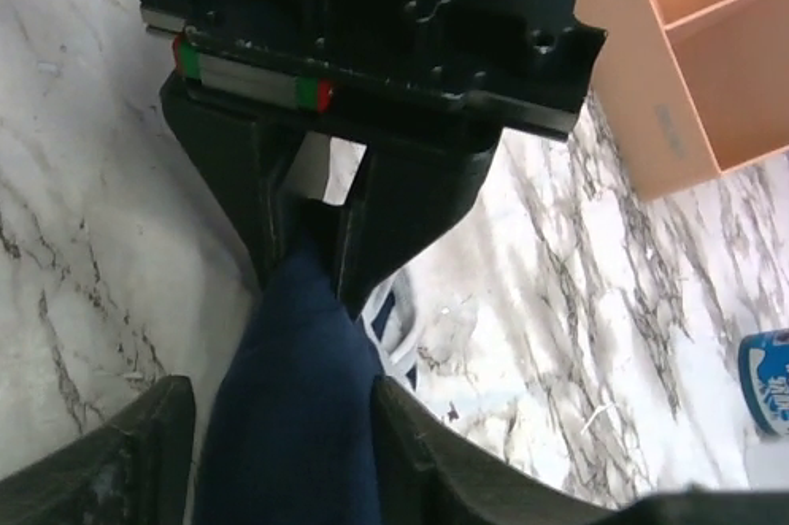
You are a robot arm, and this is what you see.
- To place a caption next to the blue-lidded jar inside the gap between the blue-lidded jar and the gripper, should it sit to the left or right of the blue-lidded jar? Return JSON.
- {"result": "left"}
- To slide the blue-lidded jar away from the centre of the photo, which side of it should you push on, right or left? Return JSON.
- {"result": "left"}
